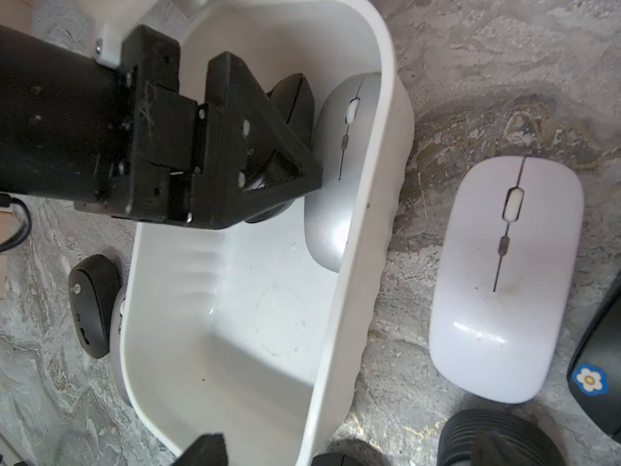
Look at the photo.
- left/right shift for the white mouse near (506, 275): 69 millimeters to the right
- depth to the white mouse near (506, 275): 157 millimeters
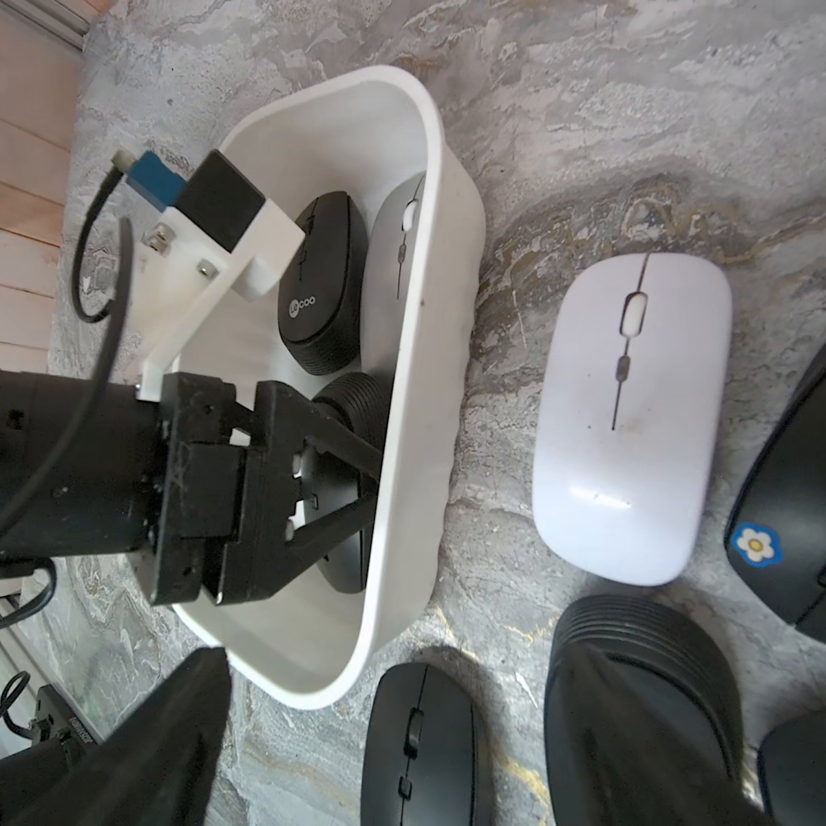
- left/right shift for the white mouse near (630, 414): 78 millimeters to the right
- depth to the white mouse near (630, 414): 157 millimeters
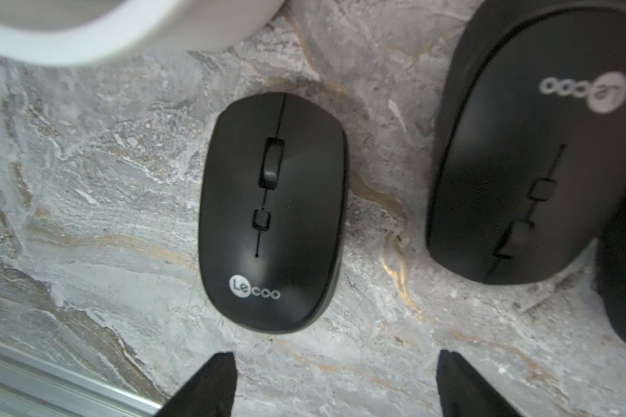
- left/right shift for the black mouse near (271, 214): 25 millimeters to the left
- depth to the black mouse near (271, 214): 103 millimeters
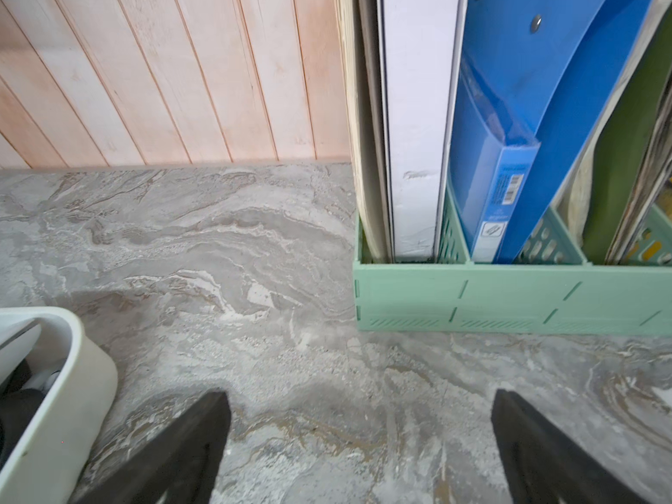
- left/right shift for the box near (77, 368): 196 millimeters to the left
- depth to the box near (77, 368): 197 millimeters
